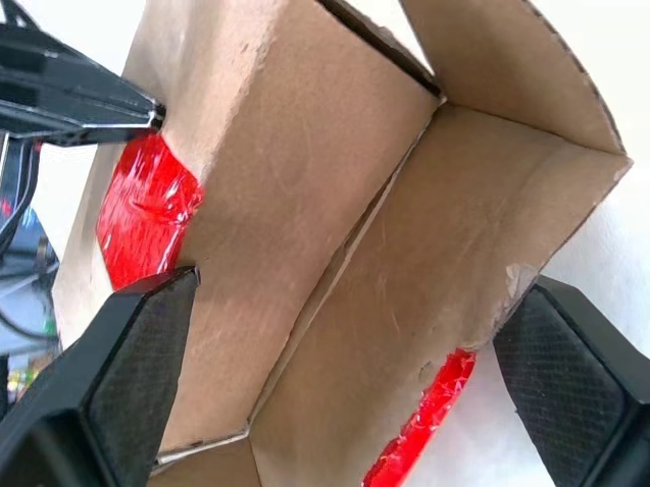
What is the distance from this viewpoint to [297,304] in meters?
0.134

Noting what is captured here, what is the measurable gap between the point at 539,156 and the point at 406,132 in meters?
0.040

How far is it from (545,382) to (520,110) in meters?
0.055

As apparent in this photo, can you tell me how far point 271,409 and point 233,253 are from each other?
0.070 metres

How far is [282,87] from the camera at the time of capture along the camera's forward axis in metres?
0.082

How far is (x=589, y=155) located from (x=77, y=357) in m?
0.095

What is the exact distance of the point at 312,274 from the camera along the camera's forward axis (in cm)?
13.0

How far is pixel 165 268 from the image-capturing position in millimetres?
94

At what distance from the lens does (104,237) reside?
128mm

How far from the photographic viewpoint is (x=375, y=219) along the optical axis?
12.2 centimetres

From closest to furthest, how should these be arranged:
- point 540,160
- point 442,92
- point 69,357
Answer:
1. point 69,357
2. point 540,160
3. point 442,92

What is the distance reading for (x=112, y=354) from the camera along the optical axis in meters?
0.060

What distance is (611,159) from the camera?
7.3 cm

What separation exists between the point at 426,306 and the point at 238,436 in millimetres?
100

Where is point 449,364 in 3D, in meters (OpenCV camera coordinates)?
(0.025, 0.024, 0.080)

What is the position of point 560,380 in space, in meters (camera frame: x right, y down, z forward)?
(0.041, 0.024, 0.070)

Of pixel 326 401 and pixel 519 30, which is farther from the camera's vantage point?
pixel 326 401

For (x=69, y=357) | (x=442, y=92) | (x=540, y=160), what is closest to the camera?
(x=69, y=357)

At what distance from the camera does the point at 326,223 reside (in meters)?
0.118

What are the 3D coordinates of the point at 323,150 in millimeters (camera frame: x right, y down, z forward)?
(0, -23, 100)

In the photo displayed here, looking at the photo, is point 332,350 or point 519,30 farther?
point 332,350

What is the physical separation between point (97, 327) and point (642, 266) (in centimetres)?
10.5

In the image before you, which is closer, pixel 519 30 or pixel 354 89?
pixel 519 30
